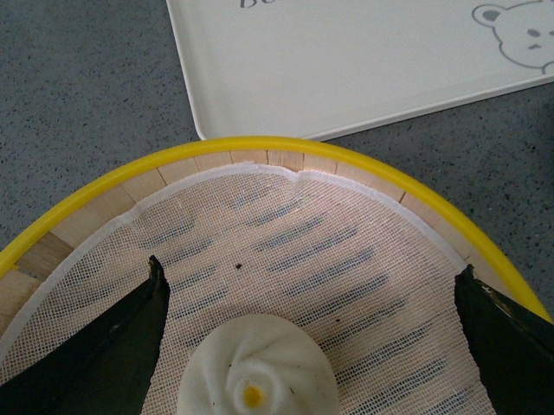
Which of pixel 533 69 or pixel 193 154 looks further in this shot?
pixel 533 69

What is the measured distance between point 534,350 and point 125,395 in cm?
8.9

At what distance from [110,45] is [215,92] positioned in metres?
0.12

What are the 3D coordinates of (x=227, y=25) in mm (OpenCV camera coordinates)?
(-44, -166, 305)

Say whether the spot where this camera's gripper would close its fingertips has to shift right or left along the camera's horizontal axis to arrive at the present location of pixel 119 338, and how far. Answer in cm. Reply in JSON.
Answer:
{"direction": "left", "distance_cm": 4.3}

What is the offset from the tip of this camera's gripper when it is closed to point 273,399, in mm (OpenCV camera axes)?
(-10, 37, 5)

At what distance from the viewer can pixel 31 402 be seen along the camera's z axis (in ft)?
0.18

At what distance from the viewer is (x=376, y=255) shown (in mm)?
163

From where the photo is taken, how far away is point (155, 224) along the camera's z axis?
0.17 metres

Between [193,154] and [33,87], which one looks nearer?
[193,154]

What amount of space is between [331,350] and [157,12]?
1.081 feet

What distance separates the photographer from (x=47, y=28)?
32.2 cm

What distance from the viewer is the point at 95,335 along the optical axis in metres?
0.07

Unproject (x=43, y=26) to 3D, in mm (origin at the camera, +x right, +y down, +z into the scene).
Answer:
(-222, -177, 326)

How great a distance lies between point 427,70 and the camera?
0.872ft

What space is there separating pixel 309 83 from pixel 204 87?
81 millimetres

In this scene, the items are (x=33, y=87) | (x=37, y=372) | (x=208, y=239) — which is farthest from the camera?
(x=33, y=87)

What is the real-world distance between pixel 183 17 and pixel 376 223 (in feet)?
0.88

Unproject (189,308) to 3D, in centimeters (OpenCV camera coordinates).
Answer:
(-4.0, 4.4, 15.7)

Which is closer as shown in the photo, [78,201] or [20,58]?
[78,201]

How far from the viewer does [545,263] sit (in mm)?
185

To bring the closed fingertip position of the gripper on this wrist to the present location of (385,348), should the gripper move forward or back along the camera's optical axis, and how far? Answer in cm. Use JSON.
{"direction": "forward", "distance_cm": 4.3}

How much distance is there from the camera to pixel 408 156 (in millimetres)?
225

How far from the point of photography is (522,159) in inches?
8.66

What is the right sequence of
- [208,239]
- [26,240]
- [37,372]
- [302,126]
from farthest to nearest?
[302,126]
[208,239]
[26,240]
[37,372]

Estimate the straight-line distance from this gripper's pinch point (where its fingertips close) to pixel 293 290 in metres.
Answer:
0.06

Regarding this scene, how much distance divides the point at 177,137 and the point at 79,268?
0.12 m
